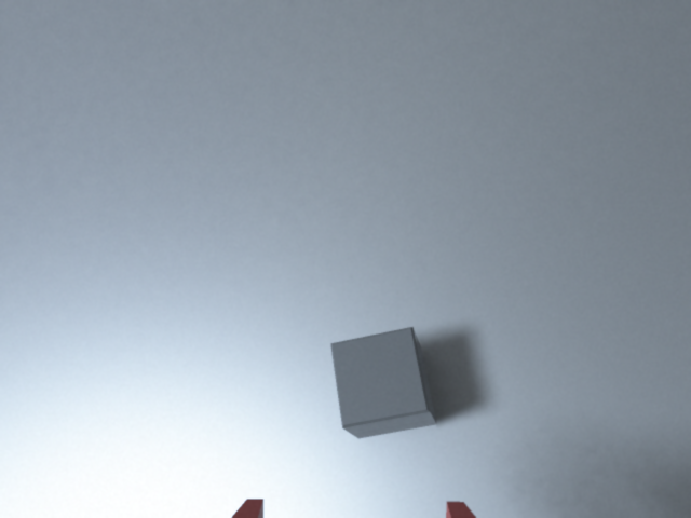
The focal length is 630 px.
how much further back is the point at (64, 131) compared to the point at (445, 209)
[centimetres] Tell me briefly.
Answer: 7.4 centimeters farther.
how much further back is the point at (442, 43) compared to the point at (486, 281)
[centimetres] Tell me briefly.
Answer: 5.7 centimeters farther.
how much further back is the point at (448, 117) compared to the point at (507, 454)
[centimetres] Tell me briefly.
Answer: 6.8 centimeters farther.
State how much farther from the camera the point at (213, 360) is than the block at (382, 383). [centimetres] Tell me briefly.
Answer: The point at (213, 360) is farther by 5.6 centimeters.
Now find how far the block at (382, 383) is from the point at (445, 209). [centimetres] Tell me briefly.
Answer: 10.0 centimeters
